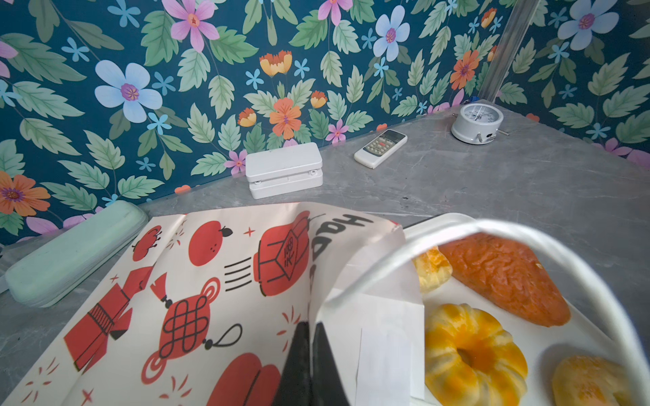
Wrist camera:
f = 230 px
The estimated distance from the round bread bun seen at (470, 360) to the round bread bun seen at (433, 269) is 0.085 m.
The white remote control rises 0.018 m from the table.
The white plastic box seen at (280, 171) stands 0.055 m high.
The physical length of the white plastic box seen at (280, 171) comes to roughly 0.135 m.
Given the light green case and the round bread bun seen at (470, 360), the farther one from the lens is the light green case.
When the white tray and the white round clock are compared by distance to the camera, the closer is the white tray.
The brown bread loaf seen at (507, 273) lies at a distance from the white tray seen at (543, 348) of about 0.077 m.
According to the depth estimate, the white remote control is 0.479 m from the camera.
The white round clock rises 0.050 m from the table.
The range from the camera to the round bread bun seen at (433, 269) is 0.265 m.
